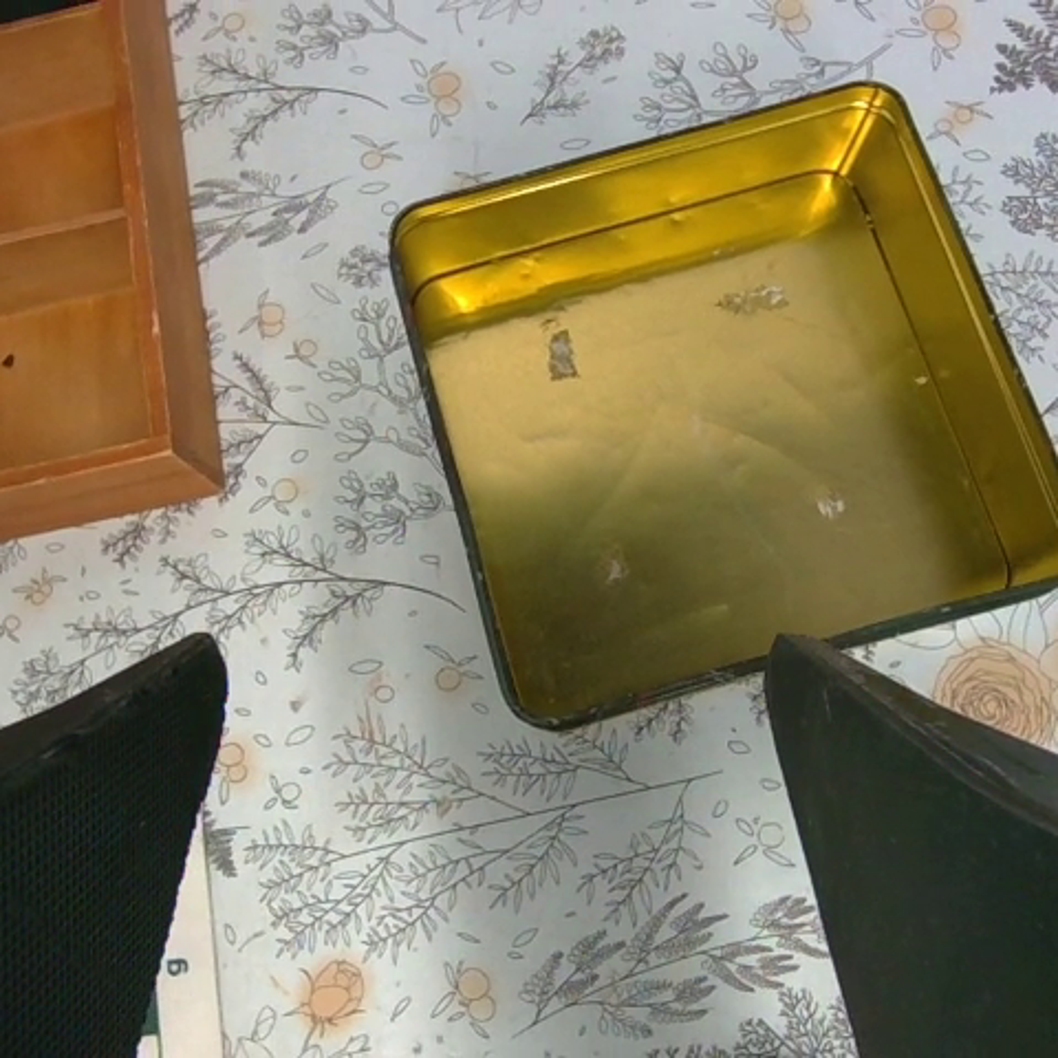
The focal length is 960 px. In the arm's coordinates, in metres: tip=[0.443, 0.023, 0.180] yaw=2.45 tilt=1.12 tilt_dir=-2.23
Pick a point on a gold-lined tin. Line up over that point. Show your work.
Gold-lined tin: pixel (750, 457)
Where the gripper would land: (532, 710)
Error right in the picture ≈ 0.074 m
Error up in the picture ≈ 0.088 m
Picture right, in the arm's axes = (cos(yaw), sin(yaw)) = (cos(2.45), sin(2.45)) = (-0.770, 0.638)
Picture up, in the arm's axes = (-sin(yaw), cos(yaw)) = (-0.638, -0.770)
Move = error right × picture right + error up × picture up = 0.074 × (-0.770, 0.638) + 0.088 × (-0.638, -0.770) = (-0.113, -0.021) m
New position = tip + move = (0.443, 0.023) + (-0.113, -0.021) = (0.330, 0.002) m
Length of the move = √((-0.113)² + (-0.021)²) = 0.115 m
Lined up before the move (within 0.02 m)? 0.115 ≥ 0.02, so no
